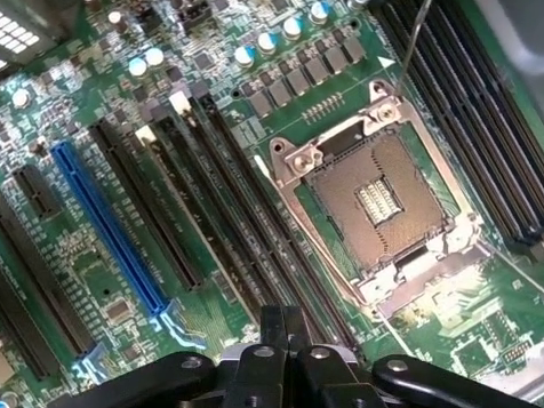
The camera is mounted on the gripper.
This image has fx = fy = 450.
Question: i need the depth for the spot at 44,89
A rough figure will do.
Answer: 208 mm

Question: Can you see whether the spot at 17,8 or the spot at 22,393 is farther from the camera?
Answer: the spot at 22,393

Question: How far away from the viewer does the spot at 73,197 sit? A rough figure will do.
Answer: 212 mm

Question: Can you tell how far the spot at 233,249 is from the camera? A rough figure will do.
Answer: 217 mm

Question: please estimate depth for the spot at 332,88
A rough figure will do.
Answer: 219 mm

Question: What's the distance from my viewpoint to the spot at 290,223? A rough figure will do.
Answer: 219 mm

